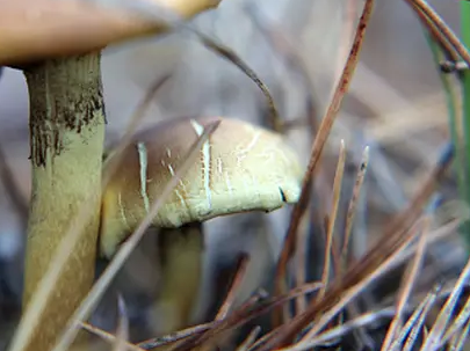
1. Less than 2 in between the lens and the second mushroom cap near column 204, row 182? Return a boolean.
False
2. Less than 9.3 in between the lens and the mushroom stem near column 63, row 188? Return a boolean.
True
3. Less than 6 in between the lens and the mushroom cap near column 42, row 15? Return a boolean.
True
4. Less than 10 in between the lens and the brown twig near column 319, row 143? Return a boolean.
True
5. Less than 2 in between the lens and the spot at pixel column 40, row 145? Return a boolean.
False
